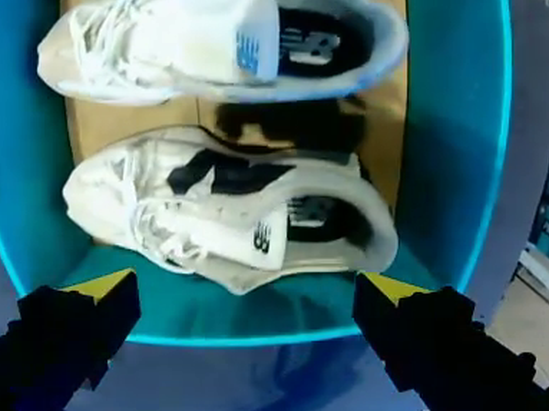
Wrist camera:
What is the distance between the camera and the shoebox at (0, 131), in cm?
Close to 15.4 cm.

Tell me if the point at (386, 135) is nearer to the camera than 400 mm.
Yes.

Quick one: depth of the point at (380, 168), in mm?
I'd say 304 mm.

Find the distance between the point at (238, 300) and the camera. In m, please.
About 0.245 m from the camera.

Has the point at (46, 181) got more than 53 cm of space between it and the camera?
No.

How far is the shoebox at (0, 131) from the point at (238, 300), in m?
Close to 0.239 m.

